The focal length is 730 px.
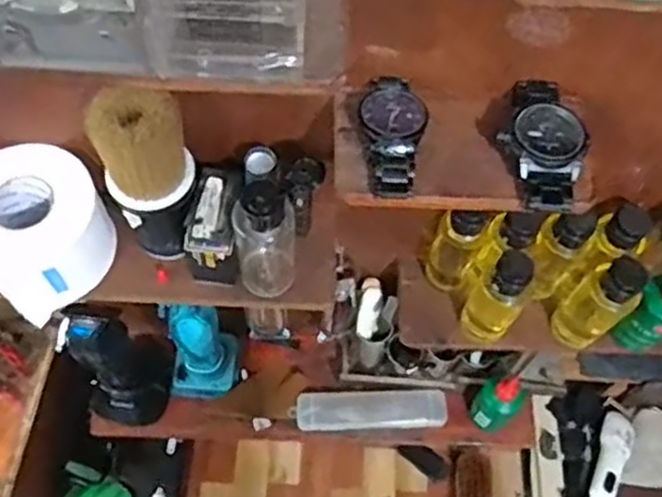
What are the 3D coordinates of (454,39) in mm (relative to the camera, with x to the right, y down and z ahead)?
(69, -117, 409)

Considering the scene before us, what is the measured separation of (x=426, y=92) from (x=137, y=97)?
0.557 ft

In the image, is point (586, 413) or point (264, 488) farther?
point (586, 413)

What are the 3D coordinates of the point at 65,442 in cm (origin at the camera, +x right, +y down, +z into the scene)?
(-29.7, 21.7, 81.3)

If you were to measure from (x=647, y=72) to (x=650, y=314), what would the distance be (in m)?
0.211

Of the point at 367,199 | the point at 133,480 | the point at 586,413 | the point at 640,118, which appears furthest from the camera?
the point at 586,413

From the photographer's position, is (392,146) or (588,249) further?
(588,249)

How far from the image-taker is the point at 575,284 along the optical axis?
57.8 cm

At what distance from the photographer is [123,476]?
32.87 inches

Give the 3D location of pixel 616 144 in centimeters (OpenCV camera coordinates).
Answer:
(19.0, -6.9, 48.7)

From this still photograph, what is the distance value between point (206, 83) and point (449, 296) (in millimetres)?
365

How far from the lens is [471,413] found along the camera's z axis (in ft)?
2.539

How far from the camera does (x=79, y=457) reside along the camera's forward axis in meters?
0.826

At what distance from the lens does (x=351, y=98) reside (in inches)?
17.14

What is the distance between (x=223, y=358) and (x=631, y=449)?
23.59 inches

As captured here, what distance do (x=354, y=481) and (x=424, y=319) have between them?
0.343 metres

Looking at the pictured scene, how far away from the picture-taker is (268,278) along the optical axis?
1.747 feet

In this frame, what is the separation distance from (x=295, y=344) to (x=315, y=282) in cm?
29.9

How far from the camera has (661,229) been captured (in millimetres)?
552

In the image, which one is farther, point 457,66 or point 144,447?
point 144,447

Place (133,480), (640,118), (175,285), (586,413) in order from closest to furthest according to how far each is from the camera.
1. (640,118)
2. (175,285)
3. (133,480)
4. (586,413)

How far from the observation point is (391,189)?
0.399 meters

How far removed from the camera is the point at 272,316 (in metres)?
0.709
